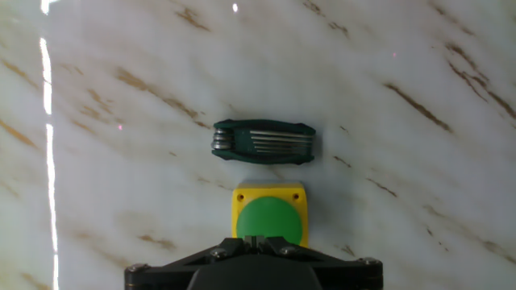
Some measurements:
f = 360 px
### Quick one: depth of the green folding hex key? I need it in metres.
Around 0.394 metres

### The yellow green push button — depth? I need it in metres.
Around 0.331 metres

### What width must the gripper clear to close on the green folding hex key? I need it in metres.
Around 0.047 metres

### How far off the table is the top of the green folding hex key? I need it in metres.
Around 0.019 metres

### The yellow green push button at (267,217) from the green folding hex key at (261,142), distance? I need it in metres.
Around 0.093 metres

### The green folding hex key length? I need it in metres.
Around 0.107 metres

